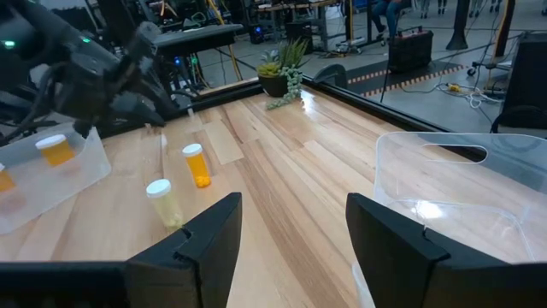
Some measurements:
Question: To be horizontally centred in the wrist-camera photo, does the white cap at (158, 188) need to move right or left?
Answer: right

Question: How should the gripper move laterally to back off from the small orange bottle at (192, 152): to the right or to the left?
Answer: right

